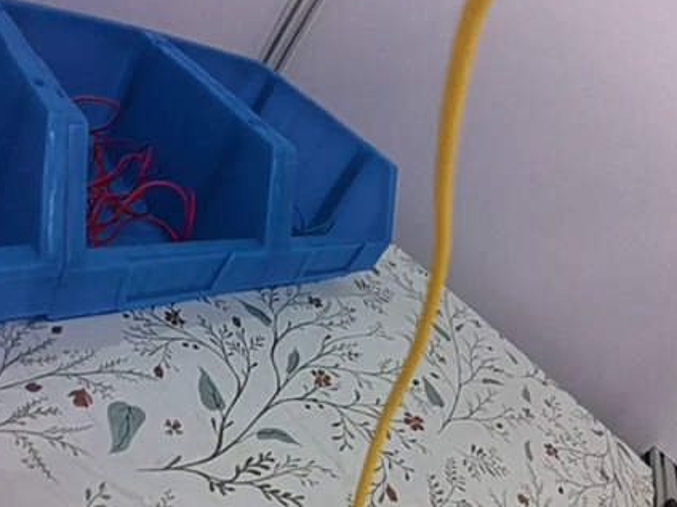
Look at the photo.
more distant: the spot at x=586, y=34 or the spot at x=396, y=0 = The spot at x=396, y=0.
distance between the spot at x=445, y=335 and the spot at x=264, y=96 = 297 mm.
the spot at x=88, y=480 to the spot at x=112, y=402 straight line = 50 mm.
